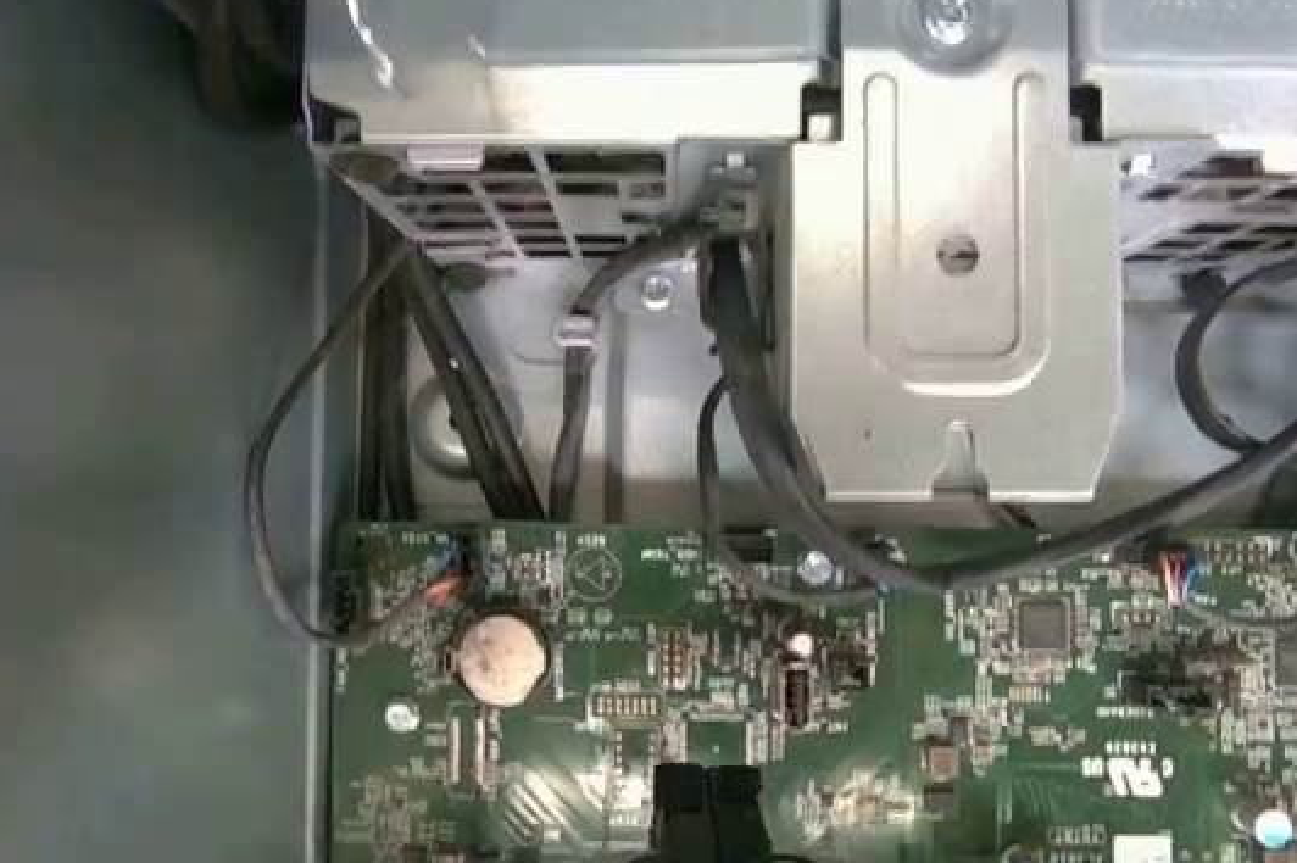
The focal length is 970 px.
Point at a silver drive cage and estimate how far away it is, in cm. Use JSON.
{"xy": [934, 196], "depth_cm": 14.1}
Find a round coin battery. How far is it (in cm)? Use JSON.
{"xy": [501, 654], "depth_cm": 21.6}
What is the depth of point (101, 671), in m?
0.132
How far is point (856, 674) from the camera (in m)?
0.217
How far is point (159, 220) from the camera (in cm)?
14.8
